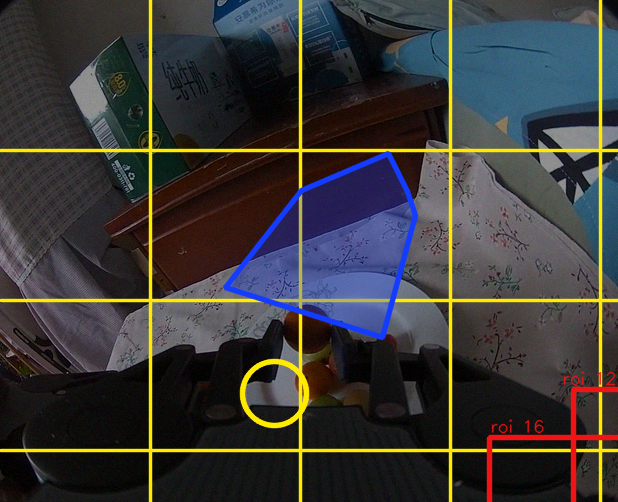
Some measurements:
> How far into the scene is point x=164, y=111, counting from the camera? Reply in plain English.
I'd say 27.2 centimeters.
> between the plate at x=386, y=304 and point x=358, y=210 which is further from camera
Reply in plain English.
Point x=358, y=210, I'd say.
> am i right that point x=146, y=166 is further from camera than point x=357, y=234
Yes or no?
No.
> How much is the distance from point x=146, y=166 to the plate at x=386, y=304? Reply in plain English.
It comes to 31.8 centimeters.
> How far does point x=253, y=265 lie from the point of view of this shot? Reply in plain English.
Depth: 40.1 centimeters.
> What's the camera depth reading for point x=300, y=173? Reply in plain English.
It's roughly 33.2 centimeters from the lens.
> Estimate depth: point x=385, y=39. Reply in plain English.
Maybe 40.0 centimeters.
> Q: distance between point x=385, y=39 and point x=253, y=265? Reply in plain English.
Straight line: 46.8 centimeters.
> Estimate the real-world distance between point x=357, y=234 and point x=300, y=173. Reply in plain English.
Around 11.0 centimeters.
